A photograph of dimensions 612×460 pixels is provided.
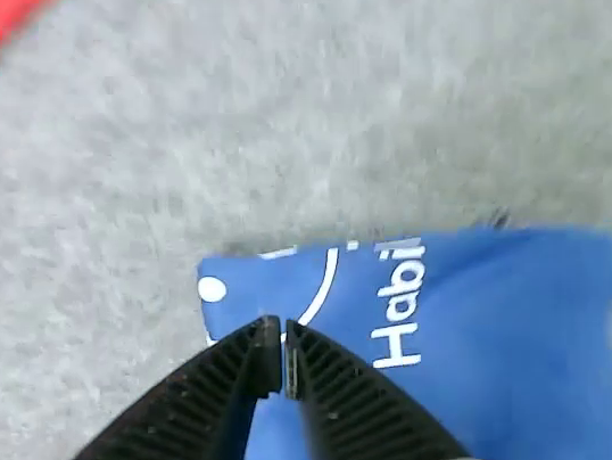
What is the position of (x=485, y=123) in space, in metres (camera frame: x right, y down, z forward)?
(0.079, -0.047, 0.232)

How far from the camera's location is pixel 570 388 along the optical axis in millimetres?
221

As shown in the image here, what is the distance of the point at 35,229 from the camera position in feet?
0.711

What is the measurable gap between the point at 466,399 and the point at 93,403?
15.8 cm

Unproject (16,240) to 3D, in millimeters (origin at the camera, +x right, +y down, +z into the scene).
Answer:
(-121, 5, 216)

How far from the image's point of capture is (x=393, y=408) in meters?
0.094

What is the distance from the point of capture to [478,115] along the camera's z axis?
23.1 cm

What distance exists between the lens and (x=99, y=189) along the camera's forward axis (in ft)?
0.717

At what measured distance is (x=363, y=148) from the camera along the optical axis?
0.746 ft

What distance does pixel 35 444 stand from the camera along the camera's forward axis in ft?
0.721

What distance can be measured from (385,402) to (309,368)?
1.9 centimetres

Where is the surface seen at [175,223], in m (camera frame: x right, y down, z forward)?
(-0.056, -0.003, 0.221)

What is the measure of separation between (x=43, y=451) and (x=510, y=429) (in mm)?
198

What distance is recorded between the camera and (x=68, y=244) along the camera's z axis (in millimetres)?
218

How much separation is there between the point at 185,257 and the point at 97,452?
0.144 metres

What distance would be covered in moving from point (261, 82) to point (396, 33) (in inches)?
2.47

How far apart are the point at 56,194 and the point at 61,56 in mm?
57

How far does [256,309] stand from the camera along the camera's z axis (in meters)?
0.211
